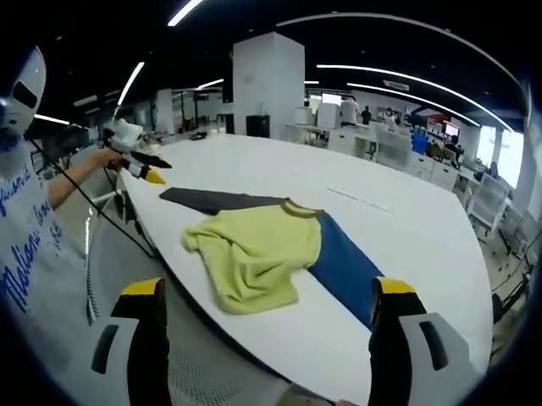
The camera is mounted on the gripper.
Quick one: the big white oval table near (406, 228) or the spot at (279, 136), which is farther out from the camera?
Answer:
the spot at (279, 136)
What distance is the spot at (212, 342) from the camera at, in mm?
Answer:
226 mm
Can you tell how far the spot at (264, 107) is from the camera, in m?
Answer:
2.772 m
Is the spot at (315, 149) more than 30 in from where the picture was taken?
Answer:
yes
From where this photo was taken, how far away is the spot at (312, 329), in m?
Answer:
0.228 m
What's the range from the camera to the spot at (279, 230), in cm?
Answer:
44.0 cm
